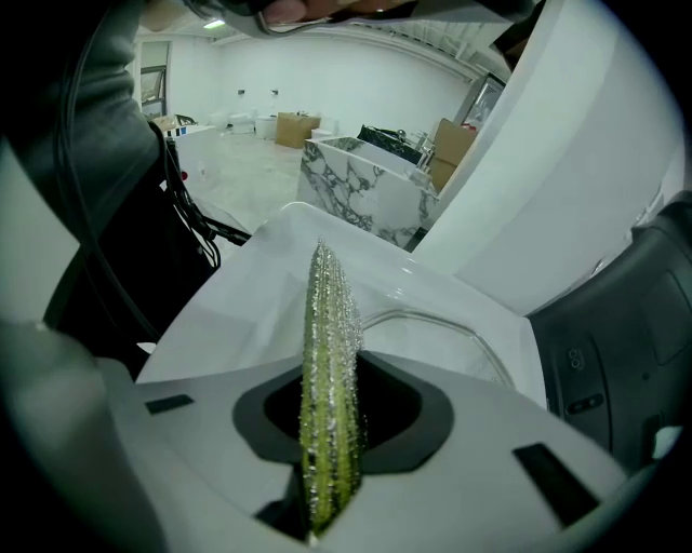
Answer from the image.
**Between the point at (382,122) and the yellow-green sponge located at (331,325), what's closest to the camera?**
the yellow-green sponge located at (331,325)

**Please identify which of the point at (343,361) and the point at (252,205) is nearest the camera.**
the point at (343,361)

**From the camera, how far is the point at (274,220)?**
roughly 0.186 meters

